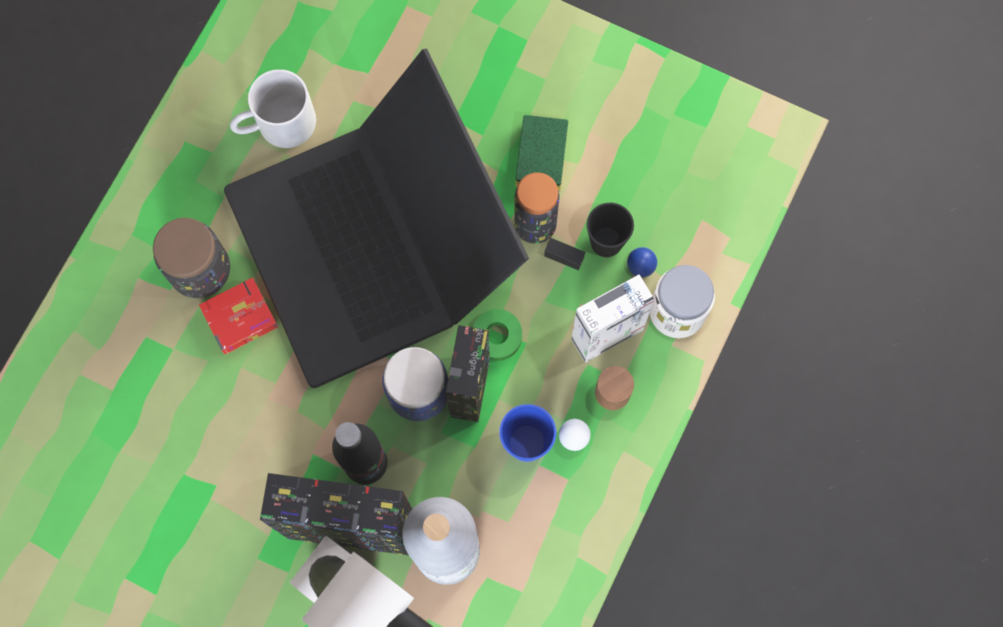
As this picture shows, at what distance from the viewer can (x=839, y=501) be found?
107.91 inches

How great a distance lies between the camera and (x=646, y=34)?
298.1cm

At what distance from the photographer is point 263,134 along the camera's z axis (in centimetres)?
209.3

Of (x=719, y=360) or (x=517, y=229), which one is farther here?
(x=719, y=360)

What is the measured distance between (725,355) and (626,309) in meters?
0.982

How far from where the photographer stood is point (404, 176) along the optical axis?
2.046 metres

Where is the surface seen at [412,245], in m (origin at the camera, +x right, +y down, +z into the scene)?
(-0.126, -0.096, 2.061)

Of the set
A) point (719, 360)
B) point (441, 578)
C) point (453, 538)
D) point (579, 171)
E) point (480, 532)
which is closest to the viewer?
point (453, 538)

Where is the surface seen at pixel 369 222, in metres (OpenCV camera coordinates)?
(-0.187, -0.129, 2.069)

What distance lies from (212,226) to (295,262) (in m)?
0.135

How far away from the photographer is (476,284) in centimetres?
197.1

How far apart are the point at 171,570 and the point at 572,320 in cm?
64.5

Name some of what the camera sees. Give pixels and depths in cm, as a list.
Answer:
- bottle [442,540]: 167.8 cm
- box [468,373]: 184.7 cm

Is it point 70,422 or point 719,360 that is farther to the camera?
point 719,360

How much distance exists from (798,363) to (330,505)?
1.322 meters

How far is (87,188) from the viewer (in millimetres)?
2903

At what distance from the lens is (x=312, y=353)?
6.637 ft

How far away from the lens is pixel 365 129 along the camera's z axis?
2096 mm
